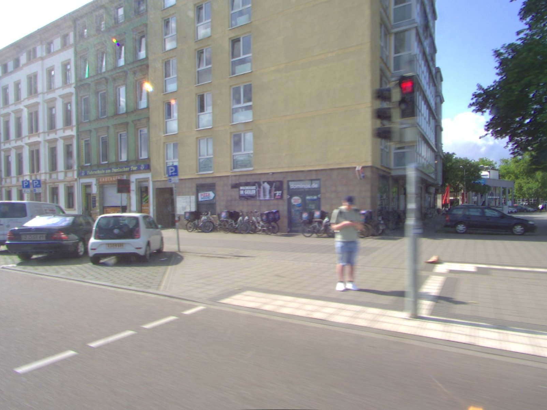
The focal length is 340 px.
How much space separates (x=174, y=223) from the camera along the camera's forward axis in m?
22.9

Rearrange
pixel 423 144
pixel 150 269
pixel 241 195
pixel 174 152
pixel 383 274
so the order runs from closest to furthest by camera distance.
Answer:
1. pixel 383 274
2. pixel 150 269
3. pixel 241 195
4. pixel 174 152
5. pixel 423 144

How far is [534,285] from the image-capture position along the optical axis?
264 inches

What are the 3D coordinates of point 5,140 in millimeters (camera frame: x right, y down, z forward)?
(-28393, -6531, 36147)

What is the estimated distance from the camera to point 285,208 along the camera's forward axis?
18521 mm

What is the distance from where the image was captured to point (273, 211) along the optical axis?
18.8 metres

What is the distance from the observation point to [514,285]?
22.1 ft

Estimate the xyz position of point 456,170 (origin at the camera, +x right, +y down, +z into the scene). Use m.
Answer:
(35.22, -6.39, 64.06)

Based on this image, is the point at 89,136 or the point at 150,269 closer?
the point at 150,269

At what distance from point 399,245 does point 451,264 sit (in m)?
4.07

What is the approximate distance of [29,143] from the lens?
32.9 m

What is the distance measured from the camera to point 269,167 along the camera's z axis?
1887cm

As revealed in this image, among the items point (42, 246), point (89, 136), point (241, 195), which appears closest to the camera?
point (42, 246)

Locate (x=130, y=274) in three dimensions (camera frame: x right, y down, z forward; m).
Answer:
(-3.54, 1.65, 8.34)

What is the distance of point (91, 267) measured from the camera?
9.43 m

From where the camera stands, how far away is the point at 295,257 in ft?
36.2

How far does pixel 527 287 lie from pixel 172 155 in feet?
67.6

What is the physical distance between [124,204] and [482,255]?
23601 mm

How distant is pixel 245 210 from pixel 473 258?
1262 cm

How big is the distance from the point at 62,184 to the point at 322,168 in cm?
2499

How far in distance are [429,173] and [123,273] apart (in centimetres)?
2696

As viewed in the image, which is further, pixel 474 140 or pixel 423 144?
pixel 474 140
